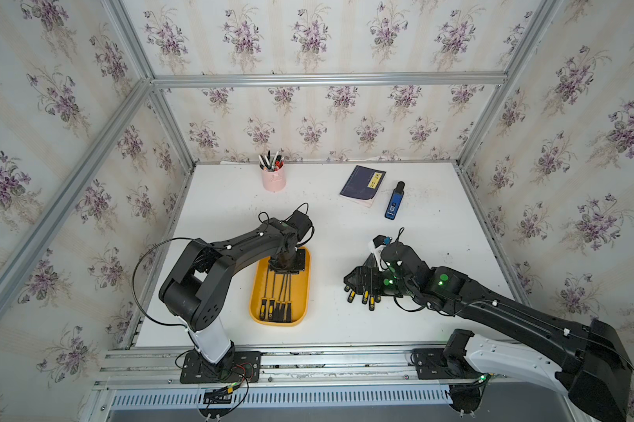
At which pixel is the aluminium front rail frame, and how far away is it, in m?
(337, 386), 0.729 m
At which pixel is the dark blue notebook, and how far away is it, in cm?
(362, 187), 113.1 cm
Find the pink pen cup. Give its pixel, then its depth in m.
(276, 180), 1.068 m
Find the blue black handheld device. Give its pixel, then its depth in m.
(394, 203), 1.040 m
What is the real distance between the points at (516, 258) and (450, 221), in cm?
23.5
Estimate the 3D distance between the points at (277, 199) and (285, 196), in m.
0.03
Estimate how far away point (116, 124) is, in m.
0.78
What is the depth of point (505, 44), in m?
0.91
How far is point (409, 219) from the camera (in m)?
1.06
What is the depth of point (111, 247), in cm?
80.5
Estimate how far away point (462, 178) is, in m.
1.21
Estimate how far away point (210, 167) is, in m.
1.24
